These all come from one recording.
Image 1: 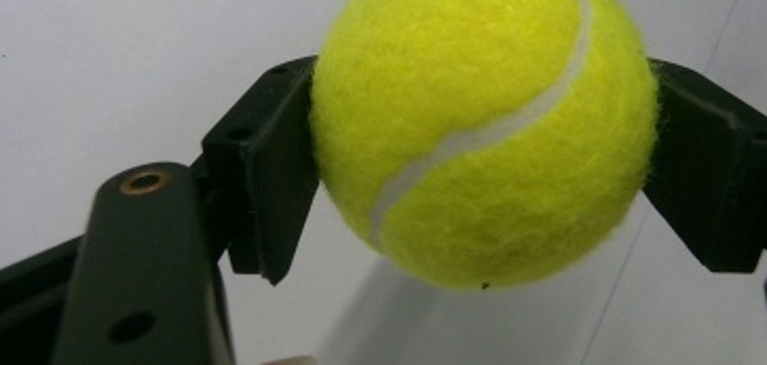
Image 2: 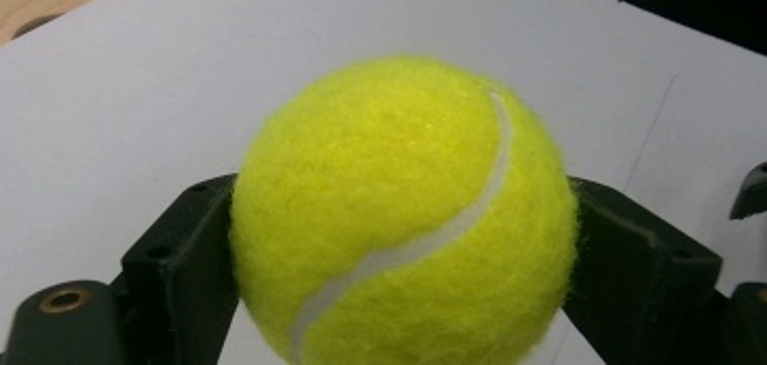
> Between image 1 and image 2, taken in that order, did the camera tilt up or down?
up
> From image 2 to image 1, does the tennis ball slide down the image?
no
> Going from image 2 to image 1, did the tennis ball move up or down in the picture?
up
